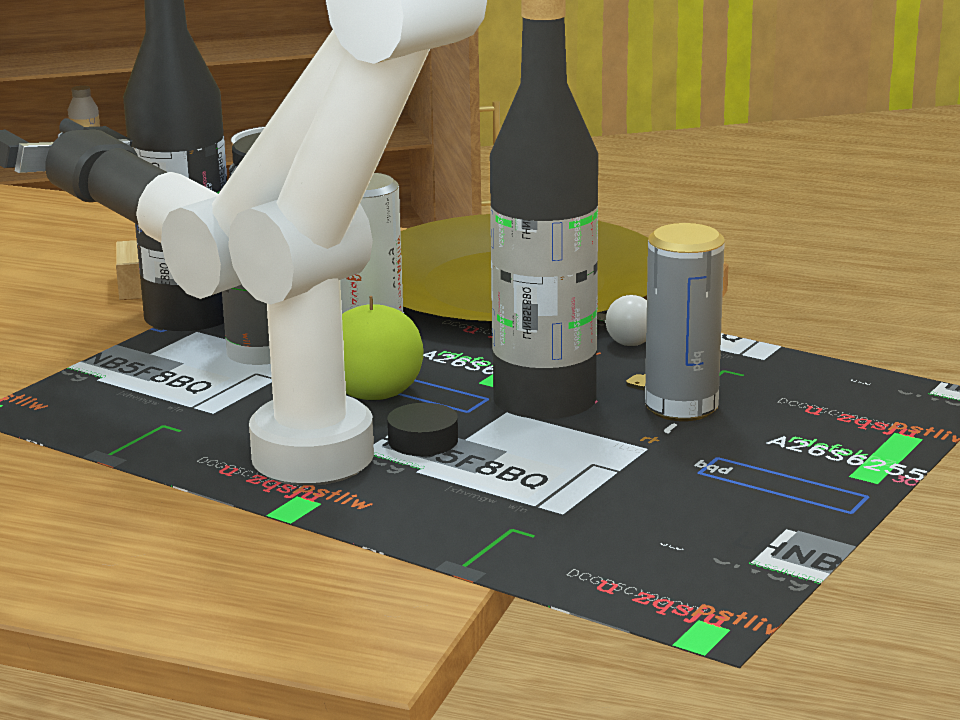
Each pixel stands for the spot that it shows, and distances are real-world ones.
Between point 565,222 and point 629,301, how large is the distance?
0.177m

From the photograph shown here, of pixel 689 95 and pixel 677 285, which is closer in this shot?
pixel 677 285

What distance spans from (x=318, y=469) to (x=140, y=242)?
0.345 metres

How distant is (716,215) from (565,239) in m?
2.574

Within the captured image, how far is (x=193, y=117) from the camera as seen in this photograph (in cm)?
144.3

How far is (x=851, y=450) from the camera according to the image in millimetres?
1285

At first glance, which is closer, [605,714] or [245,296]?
[245,296]

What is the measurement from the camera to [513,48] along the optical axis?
4.228 metres

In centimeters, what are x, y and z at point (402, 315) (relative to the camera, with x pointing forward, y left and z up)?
(136.2, 5.7, 3.2)

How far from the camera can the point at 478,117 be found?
2.725 m

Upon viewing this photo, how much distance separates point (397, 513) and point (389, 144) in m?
1.978

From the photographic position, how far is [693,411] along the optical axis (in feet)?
4.349

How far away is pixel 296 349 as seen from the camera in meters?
1.226

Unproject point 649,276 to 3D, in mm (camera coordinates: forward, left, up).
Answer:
(1306, -119, 58)

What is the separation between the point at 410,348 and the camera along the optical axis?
4.425ft

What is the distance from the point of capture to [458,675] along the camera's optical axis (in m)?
1.079

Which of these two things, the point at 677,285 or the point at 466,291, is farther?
the point at 466,291

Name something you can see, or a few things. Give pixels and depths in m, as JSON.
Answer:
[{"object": "cap", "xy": [422, 429], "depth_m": 1.284}, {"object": "ball", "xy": [627, 320], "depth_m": 1.438}]
